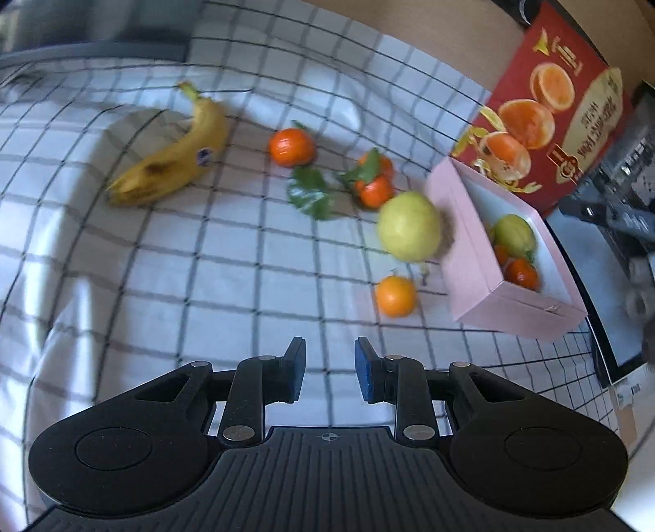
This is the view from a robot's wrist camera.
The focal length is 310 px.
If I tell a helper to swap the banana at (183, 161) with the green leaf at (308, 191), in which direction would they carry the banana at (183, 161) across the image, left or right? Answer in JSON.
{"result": "right"}

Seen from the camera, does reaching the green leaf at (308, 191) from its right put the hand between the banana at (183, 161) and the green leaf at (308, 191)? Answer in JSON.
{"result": "no"}

